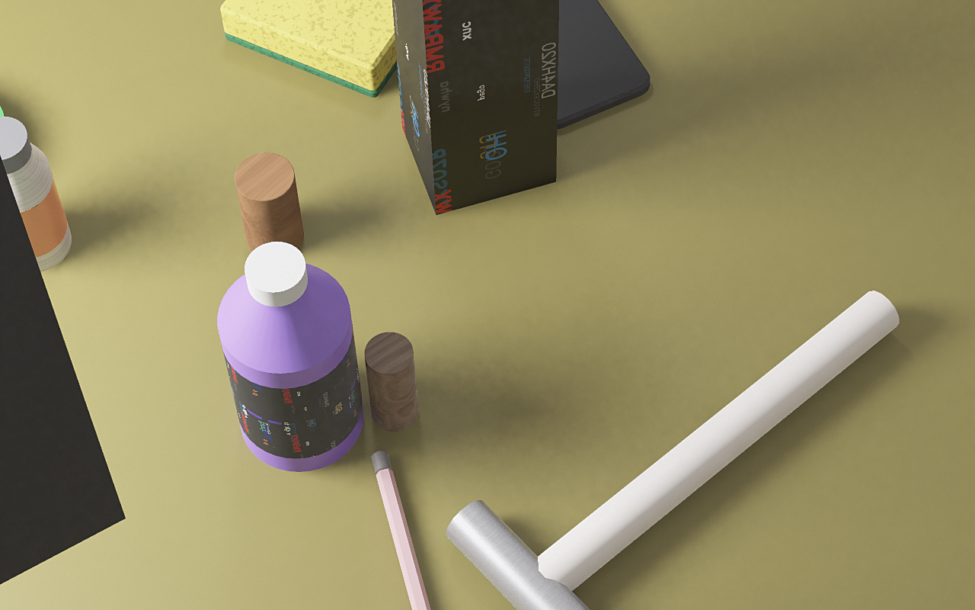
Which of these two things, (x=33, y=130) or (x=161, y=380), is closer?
(x=161, y=380)

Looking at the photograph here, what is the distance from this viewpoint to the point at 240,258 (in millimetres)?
1234

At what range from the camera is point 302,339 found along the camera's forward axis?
1067 millimetres

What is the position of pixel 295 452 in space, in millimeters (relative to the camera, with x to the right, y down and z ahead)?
(-103, 79, 1139)

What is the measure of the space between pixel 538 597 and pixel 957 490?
0.24m

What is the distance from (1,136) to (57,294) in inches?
4.25

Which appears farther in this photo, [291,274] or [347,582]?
[347,582]

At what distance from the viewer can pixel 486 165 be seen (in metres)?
1.22

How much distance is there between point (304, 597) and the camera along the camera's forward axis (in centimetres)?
111.7

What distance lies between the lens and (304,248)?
1.24m

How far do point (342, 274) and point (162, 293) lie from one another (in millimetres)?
103

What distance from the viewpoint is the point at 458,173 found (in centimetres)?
122.1

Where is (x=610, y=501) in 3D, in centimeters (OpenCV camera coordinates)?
(6.5, 10.3, 112.0)

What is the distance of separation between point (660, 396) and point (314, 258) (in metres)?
0.22

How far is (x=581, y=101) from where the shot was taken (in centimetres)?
128.2

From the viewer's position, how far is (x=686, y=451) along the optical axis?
3.711 feet
